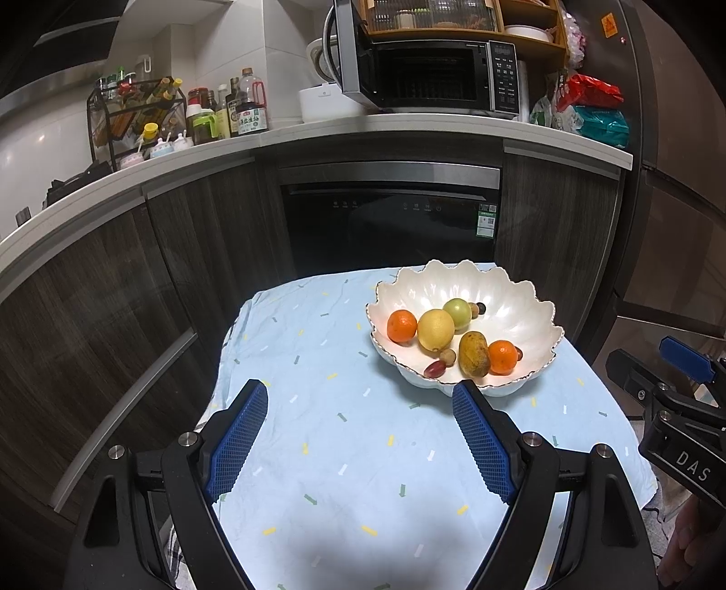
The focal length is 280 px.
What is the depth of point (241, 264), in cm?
70.2
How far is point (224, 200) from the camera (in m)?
0.591
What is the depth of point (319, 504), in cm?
22.5
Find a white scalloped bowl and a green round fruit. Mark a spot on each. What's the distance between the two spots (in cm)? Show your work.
White scalloped bowl: at (515, 316), depth ≈ 40.1 cm
Green round fruit: at (457, 308), depth ≈ 39.3 cm
Offset in the image plane ≈ 11.0 cm
Depth offset = 40.1 - 39.3 = 0.8 cm
Distance = √(offset in the image plane² + depth offset²) = √(11.0² + 0.8²) = 11.0 cm
